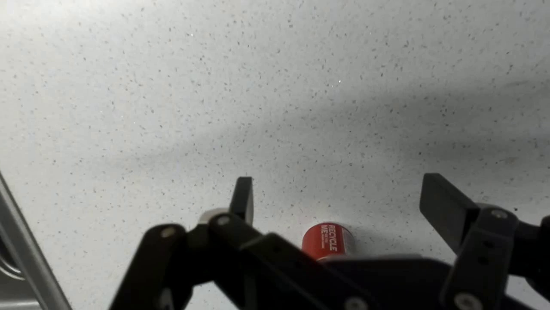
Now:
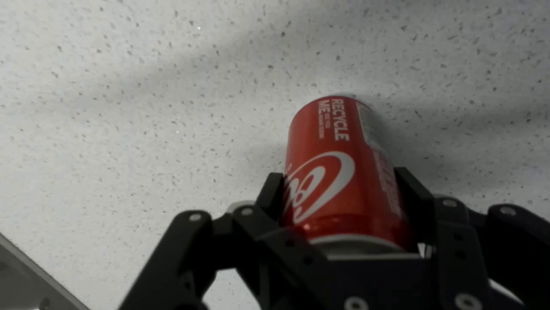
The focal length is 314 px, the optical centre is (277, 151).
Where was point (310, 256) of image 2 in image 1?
on the gripper
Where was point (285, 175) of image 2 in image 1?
hidden
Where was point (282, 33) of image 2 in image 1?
[301, 190]
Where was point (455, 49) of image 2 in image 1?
[389, 209]
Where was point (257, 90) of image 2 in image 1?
[282, 216]
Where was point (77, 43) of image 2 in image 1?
[184, 180]
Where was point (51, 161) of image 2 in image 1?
[134, 243]
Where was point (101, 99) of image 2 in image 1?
[186, 210]
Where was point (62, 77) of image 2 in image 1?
[167, 195]
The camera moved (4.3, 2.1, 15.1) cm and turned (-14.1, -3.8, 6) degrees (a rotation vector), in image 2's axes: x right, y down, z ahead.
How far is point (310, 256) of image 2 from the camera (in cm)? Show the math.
Same point in image 1: it moves with the camera, so can't triangulate
Estimated depth ≈ 8.5 cm
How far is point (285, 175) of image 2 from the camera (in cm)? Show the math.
Same point in image 1: hidden, so can't triangulate
Estimated depth ≈ 16.2 cm
